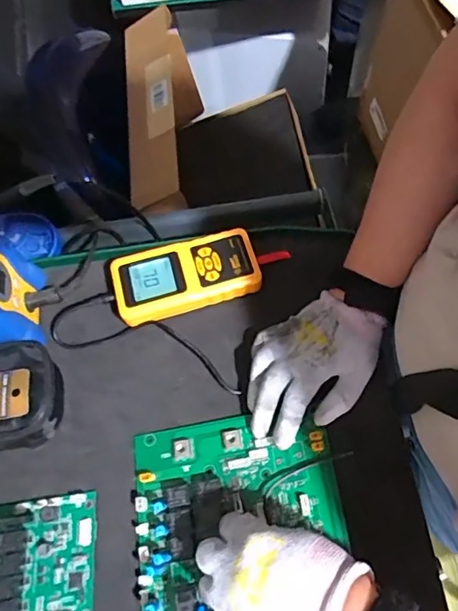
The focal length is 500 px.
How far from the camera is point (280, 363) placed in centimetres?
44.1

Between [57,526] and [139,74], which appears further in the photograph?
[139,74]

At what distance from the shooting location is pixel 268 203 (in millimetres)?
598

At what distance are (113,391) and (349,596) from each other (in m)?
0.281

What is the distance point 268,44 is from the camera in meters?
1.062

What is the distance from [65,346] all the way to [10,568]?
0.187 m

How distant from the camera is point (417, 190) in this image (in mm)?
385

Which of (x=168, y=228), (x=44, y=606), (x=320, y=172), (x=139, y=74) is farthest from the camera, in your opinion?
(x=320, y=172)

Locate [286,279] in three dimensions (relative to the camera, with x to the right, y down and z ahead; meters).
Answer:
(0.062, -0.029, 0.518)

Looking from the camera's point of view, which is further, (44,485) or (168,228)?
(168,228)

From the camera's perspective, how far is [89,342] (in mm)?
522

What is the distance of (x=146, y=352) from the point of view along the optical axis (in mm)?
511

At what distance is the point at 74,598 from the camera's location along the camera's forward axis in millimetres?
435

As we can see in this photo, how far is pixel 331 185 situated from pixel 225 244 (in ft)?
2.036

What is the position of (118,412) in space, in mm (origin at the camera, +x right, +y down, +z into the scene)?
(-102, 99, 501)

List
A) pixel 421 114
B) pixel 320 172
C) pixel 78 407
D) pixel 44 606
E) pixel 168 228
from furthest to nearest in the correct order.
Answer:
pixel 320 172
pixel 168 228
pixel 78 407
pixel 44 606
pixel 421 114

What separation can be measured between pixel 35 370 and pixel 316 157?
31.64 inches

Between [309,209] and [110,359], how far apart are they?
29.0 cm

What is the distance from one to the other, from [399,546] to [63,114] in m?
0.761

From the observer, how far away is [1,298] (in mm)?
471

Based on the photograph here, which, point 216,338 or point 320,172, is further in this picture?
point 320,172

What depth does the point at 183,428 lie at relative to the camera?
18.71 inches

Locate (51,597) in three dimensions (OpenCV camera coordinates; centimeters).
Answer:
(-13.7, 23.0, 43.7)
